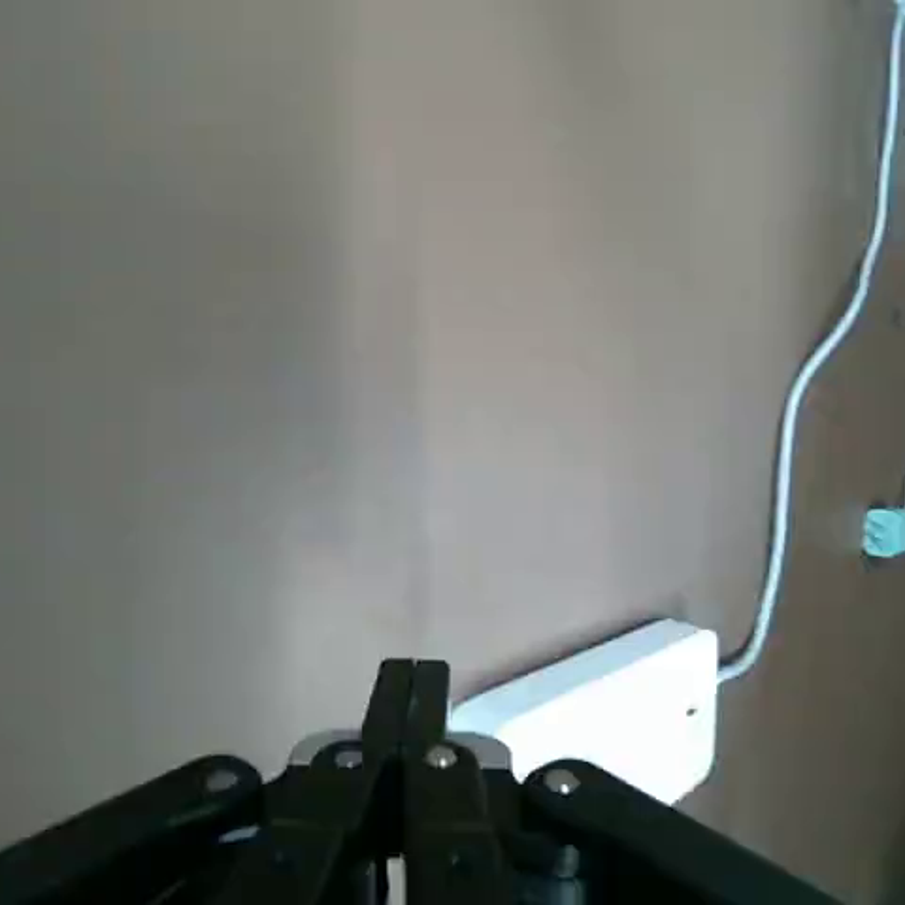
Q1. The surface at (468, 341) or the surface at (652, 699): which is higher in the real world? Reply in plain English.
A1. It's the surface at (652, 699).

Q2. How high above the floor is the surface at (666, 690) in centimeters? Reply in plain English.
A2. It's 2.9 centimetres up.

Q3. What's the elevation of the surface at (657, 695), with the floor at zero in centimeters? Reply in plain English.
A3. It's 2.9 centimetres up.

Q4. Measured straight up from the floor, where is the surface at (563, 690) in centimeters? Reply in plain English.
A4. Its height is 2.3 centimetres.

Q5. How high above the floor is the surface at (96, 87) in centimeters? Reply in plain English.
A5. It's 0.0 centimetres up.

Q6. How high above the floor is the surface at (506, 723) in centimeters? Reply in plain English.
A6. It's 2.5 centimetres up.

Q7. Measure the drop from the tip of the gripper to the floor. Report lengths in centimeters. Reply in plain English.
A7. The drop is 9.3 centimetres.

